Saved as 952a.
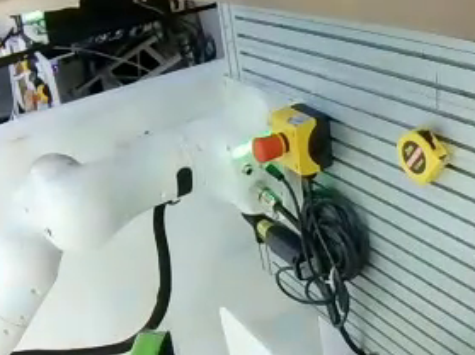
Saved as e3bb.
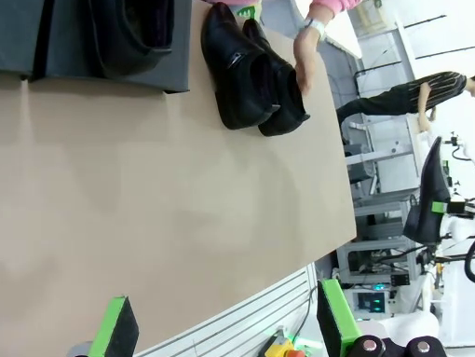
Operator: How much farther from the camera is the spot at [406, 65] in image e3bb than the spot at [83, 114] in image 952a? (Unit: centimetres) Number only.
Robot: 163.1
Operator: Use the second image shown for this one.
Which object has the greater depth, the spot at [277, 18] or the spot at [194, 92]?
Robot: spot at [277, 18]
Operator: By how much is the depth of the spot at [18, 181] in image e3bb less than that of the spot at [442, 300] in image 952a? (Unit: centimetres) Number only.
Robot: 43.0
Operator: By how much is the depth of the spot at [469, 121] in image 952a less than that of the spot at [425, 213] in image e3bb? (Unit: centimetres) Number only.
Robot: 10.4
